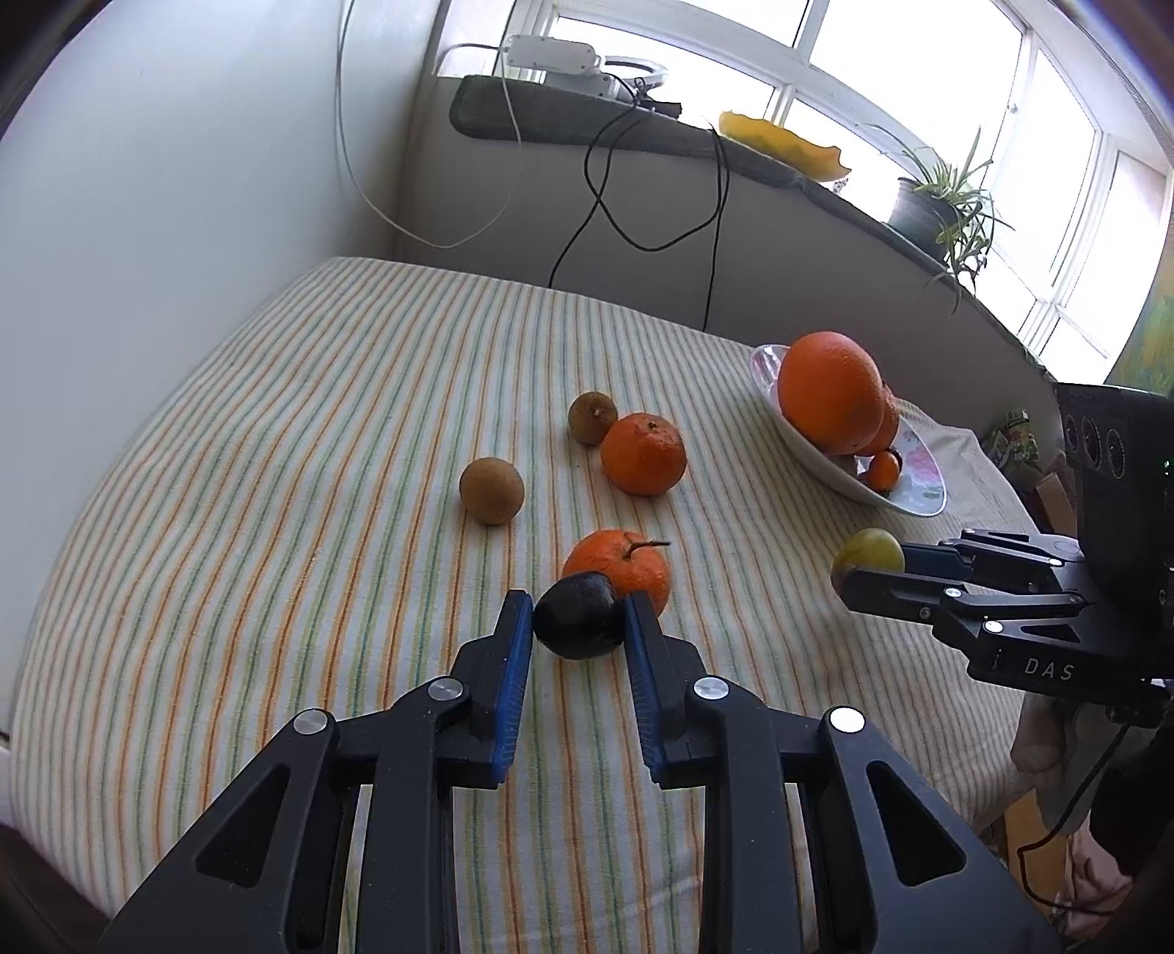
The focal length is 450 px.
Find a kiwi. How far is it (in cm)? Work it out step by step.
Position in the image: (593, 412)
Edges: (575, 439), (606, 395)
Size in the image = √((606 − 575)² + (439 − 395)²) = 54 px
Physical size ≈ 2.7 cm
Depth = focal length × physical size / size in the image = 450 × 2.7 / 54 = 22.5 cm
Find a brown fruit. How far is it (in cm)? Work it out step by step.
Position in the image: (491, 485)
Edges: (467, 465), (515, 513)
Size in the image = √((515 − 467)² + (513 − 465)²) = 68 px
Physical size ≈ 2.6 cm
Depth = focal length × physical size / size in the image = 450 × 2.6 / 68 = 17.2 cm
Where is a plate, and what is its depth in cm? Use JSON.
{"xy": [919, 494], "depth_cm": 25.2}
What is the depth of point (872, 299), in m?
0.529
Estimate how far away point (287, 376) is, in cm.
20.2
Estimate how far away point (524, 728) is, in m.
0.121
